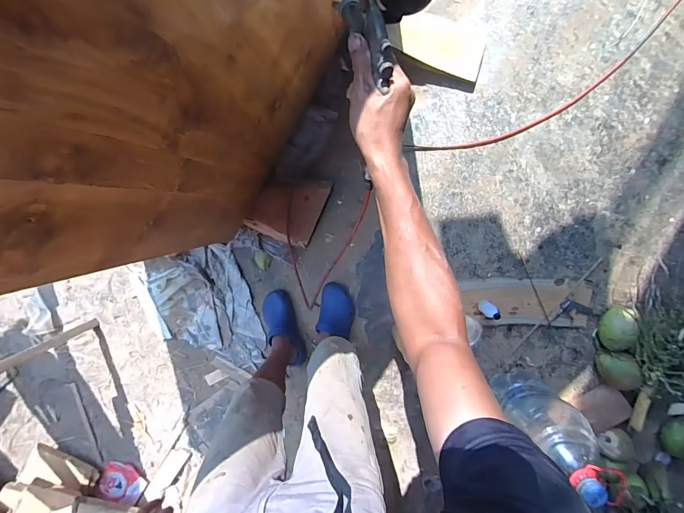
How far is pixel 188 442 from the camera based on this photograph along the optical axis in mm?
1393

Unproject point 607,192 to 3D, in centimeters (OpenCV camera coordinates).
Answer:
(85.8, -20.6, 117.4)

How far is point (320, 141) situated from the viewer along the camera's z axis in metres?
1.183

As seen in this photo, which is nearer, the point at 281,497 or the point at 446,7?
the point at 281,497

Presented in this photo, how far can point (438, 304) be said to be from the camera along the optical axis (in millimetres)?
451

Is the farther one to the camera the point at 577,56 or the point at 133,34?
the point at 577,56

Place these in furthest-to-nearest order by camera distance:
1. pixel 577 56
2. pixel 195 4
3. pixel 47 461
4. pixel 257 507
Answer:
pixel 47 461, pixel 577 56, pixel 257 507, pixel 195 4

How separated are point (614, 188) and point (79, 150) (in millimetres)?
1400

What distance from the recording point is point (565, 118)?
1144 mm

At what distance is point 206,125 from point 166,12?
0.764 feet

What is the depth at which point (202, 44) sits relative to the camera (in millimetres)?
558

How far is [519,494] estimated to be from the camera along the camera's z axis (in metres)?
0.247

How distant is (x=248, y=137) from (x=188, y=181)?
22.5 cm

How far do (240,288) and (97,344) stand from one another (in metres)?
0.580

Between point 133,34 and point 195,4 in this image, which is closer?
point 133,34

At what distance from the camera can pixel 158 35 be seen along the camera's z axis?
0.479 m

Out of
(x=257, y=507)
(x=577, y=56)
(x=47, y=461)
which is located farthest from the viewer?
(x=47, y=461)

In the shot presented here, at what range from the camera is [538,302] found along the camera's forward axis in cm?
121.8

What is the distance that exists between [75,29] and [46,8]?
35 millimetres

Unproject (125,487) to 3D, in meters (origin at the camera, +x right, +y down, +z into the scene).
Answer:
(-0.834, 0.896, 1.408)

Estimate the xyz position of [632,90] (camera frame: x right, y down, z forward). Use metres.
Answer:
(0.907, -0.514, 1.144)

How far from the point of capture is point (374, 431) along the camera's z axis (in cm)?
126.1

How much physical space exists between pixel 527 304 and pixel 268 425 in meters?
0.918
